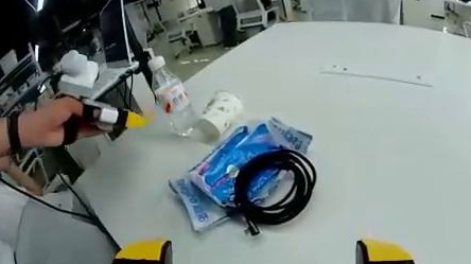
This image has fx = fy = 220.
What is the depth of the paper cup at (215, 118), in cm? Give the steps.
Real size: about 9.7 cm
Opposite edges: (202, 134), (234, 96)
Size in pixels = sqrt((234 - 202)^2 + (134 - 96)^2) = 50 px
Distance from the camera = focal length * real size / size in pixels = 220 * 9.7 / 50 = 42.7 cm
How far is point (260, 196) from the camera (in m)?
0.293
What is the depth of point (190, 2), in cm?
446.6
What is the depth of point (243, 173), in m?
0.308
